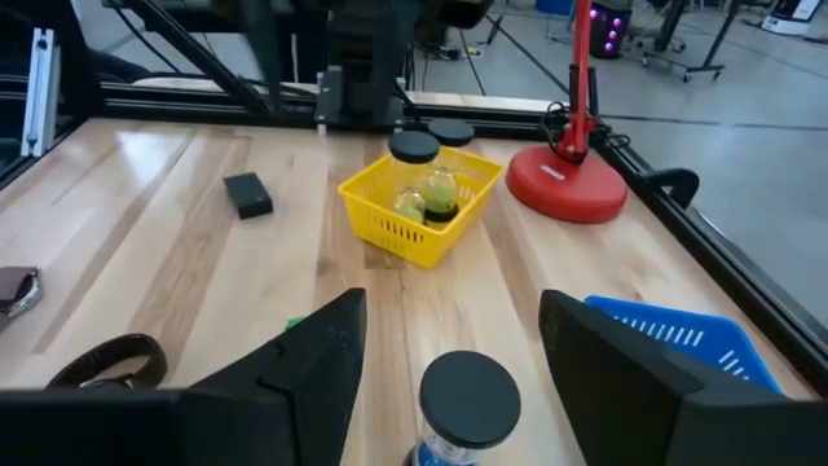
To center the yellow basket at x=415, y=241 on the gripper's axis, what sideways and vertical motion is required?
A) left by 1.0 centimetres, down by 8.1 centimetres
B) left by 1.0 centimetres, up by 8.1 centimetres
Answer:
A) left by 1.0 centimetres, down by 8.1 centimetres
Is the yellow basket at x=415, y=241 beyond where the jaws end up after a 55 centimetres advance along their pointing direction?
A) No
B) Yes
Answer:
A) No
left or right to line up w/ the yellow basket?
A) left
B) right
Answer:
A) left
